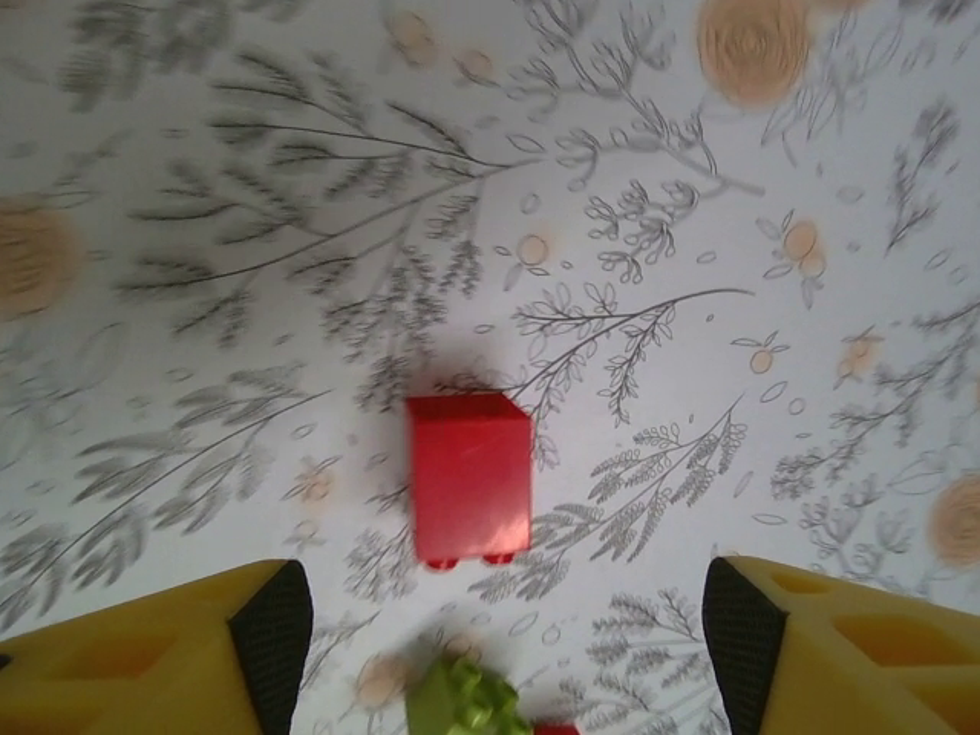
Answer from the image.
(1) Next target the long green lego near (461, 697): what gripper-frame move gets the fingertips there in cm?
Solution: The move is 1.2 cm to the left, 9.2 cm down and 4.5 cm forward.
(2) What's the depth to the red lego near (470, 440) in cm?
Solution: Its depth is about 15.2 cm.
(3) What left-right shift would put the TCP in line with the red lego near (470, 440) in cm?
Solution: I'd say 0.8 cm to the left.
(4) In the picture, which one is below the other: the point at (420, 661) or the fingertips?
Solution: In the picture, the point at (420, 661) is below the fingertips.
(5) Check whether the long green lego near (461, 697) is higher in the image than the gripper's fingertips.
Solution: No.
